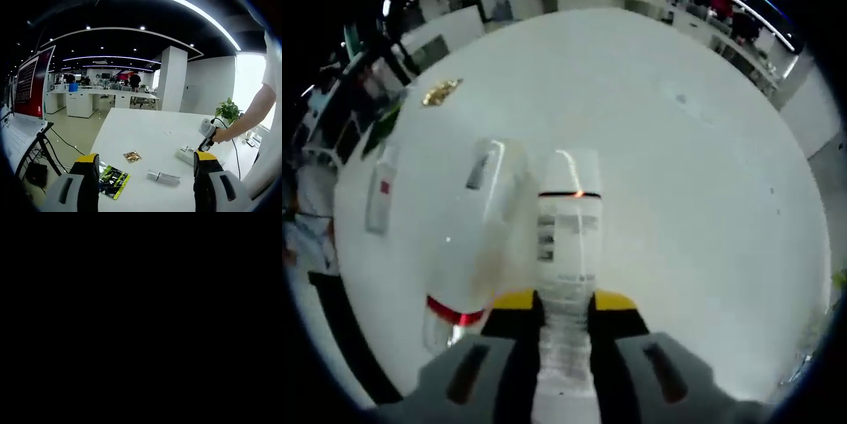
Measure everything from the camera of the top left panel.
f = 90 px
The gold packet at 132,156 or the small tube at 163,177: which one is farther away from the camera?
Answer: gold packet
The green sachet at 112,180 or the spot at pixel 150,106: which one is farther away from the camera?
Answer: spot at pixel 150,106
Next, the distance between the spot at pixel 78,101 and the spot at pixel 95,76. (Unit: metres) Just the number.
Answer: 3.827
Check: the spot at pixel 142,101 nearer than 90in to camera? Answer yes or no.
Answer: no
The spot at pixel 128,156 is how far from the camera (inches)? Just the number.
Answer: 14.9
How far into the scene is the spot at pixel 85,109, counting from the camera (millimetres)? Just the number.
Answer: 2241
